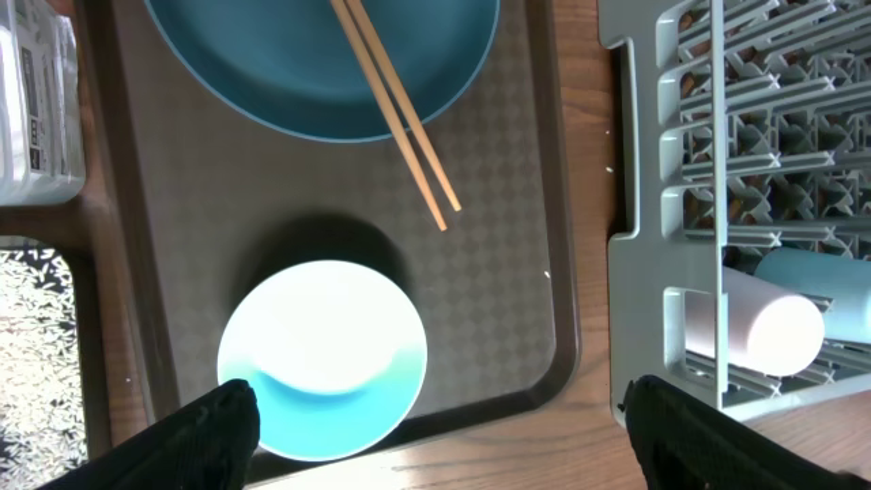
To centre the black tray located at (249,199), which direction would be counterproductive to pan, left or right? -> right
In a top-bottom mirrored copy of this photo, which side shows the blue plate located at (264,48), right or left? -> left
